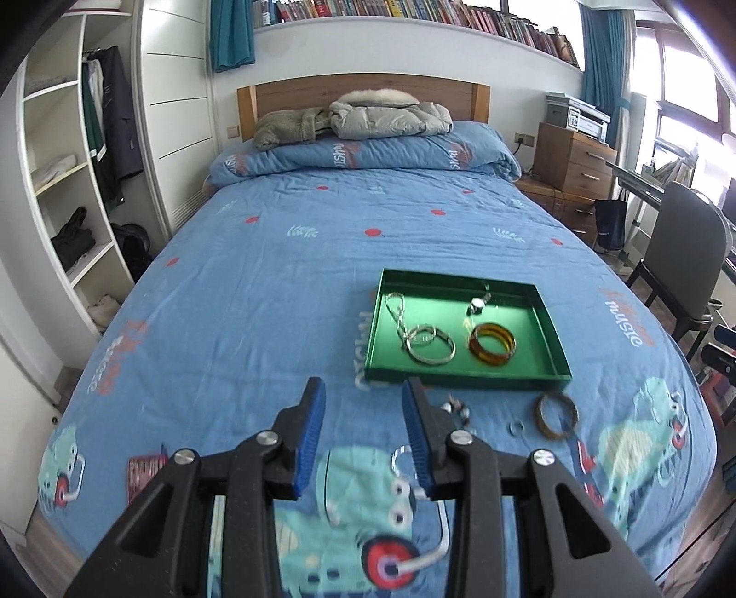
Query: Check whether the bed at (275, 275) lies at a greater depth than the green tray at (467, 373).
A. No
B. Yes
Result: B.
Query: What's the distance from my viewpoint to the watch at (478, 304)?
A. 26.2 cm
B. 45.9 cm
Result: B.
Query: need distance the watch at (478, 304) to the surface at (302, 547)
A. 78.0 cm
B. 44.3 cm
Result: B.
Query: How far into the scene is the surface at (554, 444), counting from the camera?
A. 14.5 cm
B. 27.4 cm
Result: B.
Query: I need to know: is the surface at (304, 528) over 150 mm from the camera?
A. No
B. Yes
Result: B.
